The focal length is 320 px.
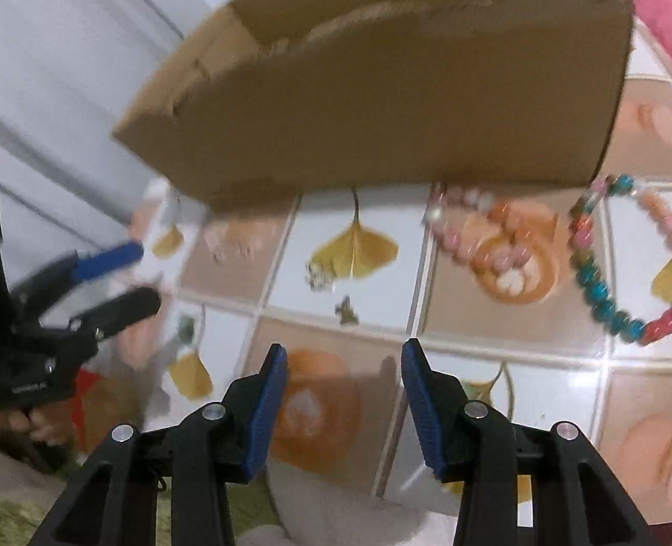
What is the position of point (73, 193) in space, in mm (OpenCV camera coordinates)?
(-1036, -310, 917)

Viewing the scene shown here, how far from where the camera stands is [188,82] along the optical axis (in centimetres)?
22.8

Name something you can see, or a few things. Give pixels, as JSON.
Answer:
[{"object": "tabletop", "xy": [658, 371]}]

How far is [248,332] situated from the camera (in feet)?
0.65

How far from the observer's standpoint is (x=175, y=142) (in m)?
0.18

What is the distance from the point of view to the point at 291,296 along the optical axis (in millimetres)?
193

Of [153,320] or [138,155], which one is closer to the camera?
[138,155]

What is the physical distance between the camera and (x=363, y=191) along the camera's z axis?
0.657 feet

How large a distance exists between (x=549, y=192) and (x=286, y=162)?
156 mm

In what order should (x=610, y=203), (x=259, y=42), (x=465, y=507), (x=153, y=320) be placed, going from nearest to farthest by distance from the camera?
(x=465, y=507) → (x=610, y=203) → (x=153, y=320) → (x=259, y=42)

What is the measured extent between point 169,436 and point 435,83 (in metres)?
0.15

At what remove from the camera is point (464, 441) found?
0.07m

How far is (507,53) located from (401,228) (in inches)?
4.41

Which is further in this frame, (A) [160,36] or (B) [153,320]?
(A) [160,36]

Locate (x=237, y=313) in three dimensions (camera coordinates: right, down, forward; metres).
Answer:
(-0.067, 0.027, 0.208)

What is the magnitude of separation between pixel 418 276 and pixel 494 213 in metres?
0.06

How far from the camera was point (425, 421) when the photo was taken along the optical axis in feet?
0.27

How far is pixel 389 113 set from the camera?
0.13 metres
